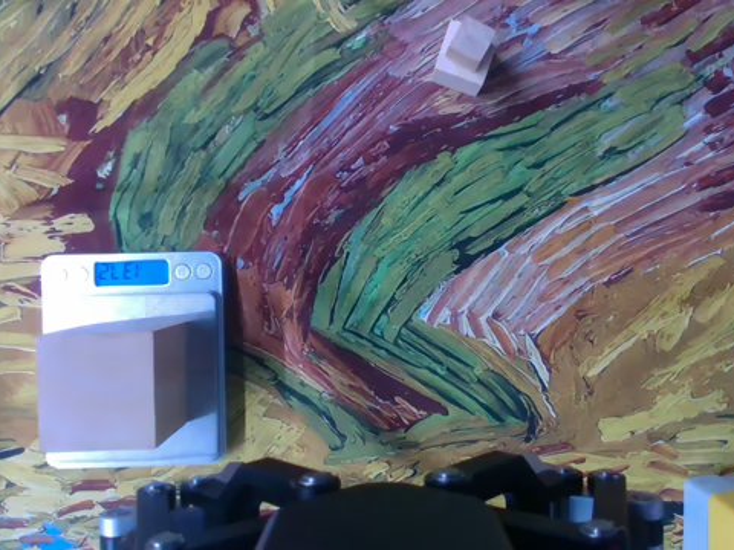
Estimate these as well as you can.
The z-distance from the camera to the spot at (431, 303) is 0.418 m.
The spot at (708, 23) lies at roughly 0.413 m from the camera.
The actual distance between the spot at (431, 303) and the spot at (542, 329) is close to 0.069 m.
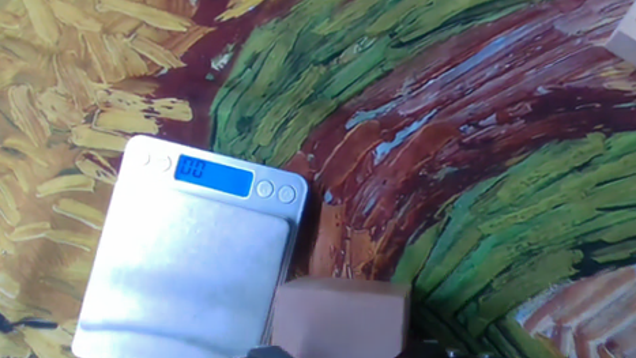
The z-distance from the camera to the spot at (110, 26) is 0.361 m.
The spot at (76, 327) lies at roughly 0.352 m from the camera.
The actual distance between the spot at (633, 237) and the spot at (76, 327) is close to 0.299 m.
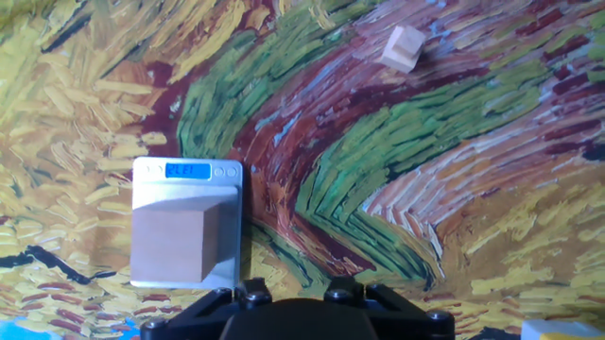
The z-distance from the camera to the spot at (364, 229) is 0.415 m.
The spot at (91, 85) lies at roughly 0.418 m from the camera.
The actual distance between the spot at (223, 148) and the spot at (367, 109) is close to 0.145 m.
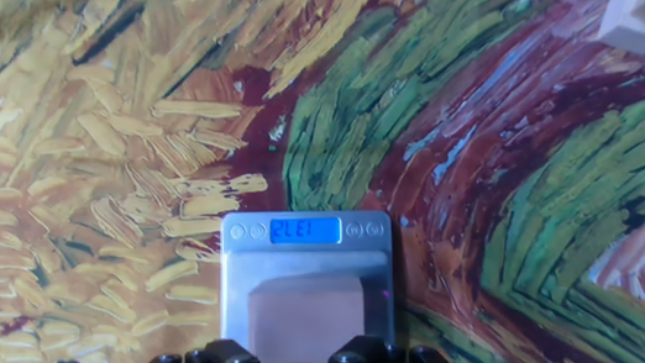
The z-distance from the camera to the spot at (299, 321) is 0.270 m.
The spot at (302, 227) lies at roughly 0.339 m from the camera.
The actual distance between the spot at (429, 112) and the spot at (517, 257) is close to 0.102 m.
